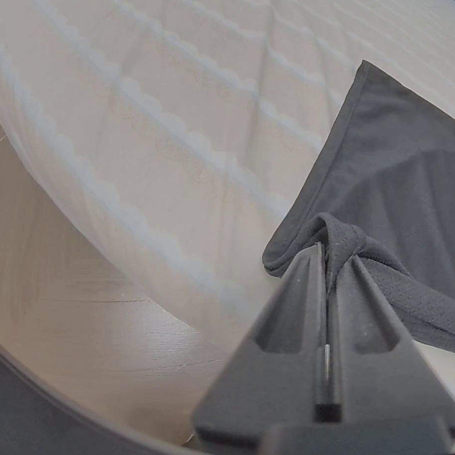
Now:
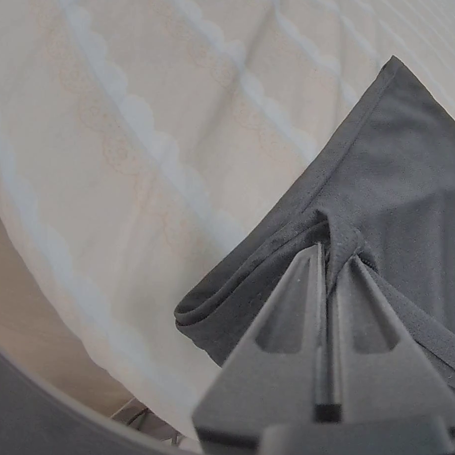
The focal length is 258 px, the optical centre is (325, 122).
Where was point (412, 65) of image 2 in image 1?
[380, 62]
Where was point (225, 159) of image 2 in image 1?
[265, 159]
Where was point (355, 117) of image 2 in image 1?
[344, 113]
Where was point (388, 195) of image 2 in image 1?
[380, 162]
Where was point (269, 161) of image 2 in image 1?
[293, 155]
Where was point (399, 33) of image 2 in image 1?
[365, 37]
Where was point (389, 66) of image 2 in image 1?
[362, 68]
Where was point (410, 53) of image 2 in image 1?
[377, 52]
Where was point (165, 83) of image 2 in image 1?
[210, 119]
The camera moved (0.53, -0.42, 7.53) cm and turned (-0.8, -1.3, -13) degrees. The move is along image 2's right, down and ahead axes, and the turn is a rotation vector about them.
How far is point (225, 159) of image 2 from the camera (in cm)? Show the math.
Match in image 1: (265, 159)
Lens distortion: too large to triangulate
Estimated depth ≈ 14.0 cm
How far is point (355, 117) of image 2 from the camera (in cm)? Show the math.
Match in image 1: (344, 113)
Lens distortion: small
Corrected for the turn = (344, 113) rotated by (0.8, 1.3, 13) degrees = (352, 115)
Parallax in x = 352 − 355 = -3 px, too small to triangulate
Estimated depth ≈ 20.5 cm
